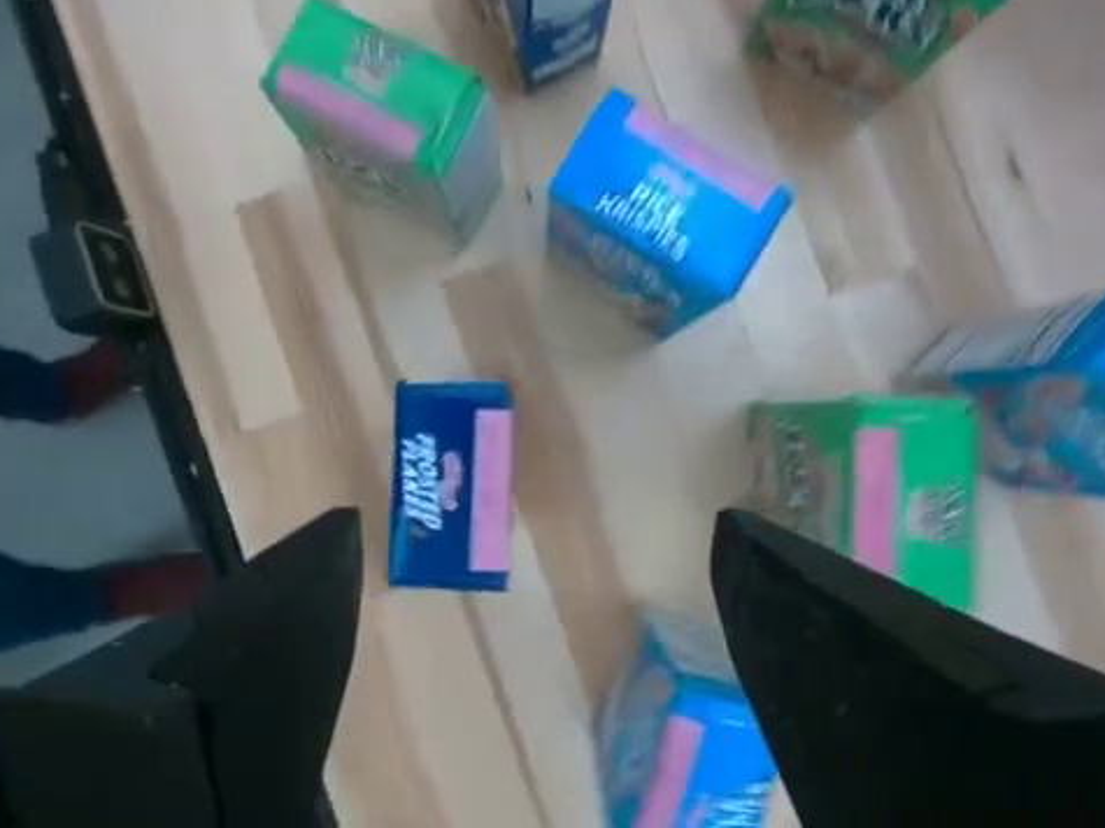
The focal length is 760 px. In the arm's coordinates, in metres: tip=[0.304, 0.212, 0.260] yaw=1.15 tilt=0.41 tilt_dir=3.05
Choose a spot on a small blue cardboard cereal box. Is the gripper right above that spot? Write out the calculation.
Small blue cardboard cereal box: pixel (666, 215)
Going straight down, the gripper lands at: (565, 465)
Error right in the image ~ 0.035 m
Error up in the image ~ 0.089 m
Image right, in the arm's axes = (cos(yaw), sin(yaw)) = (cos(1.15), sin(1.15)) = (0.408, 0.913)
Image up, in the arm's axes = (-sin(yaw), cos(yaw)) = (-0.913, 0.408)
Move = error right * image right + error up * image up = 0.035 * (0.408, 0.913) + 0.089 * (-0.913, 0.408) = (-0.067, 0.068) m
Goal = tip + move = (0.304, 0.212) + (-0.067, 0.068) = (0.237, 0.280) m
Distance to move = sqrt((-0.067)**2 + 0.068**2) = 0.095 m
Lined up (within 0.02 m)? 0.095 >= 0.02, so no
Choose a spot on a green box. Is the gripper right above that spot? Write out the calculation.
Green box: pixel (868, 457)
Going straight down, the gripper lands at: (565, 465)
Error right in the image ~ 0.099 m
Error up in the image ~ 0.009 m
Image right, in the arm's axes = (cos(yaw), sin(yaw)) = (cos(1.15), sin(1.15)) = (0.408, 0.913)
Image up, in the arm's axes = (-sin(yaw), cos(yaw)) = (-0.913, 0.408)
Move = error right * image right + error up * image up = 0.099 * (0.408, 0.913) + 0.009 * (-0.913, 0.408) = (0.032, 0.094) m
Goal = tip + move = (0.304, 0.212) + (0.032, 0.094) = (0.336, 0.306) m
Distance to move = sqrt(0.032**2 + 0.094**2) = 0.099 m
Lined up (within 0.02 m)? 0.099 >= 0.02, so no
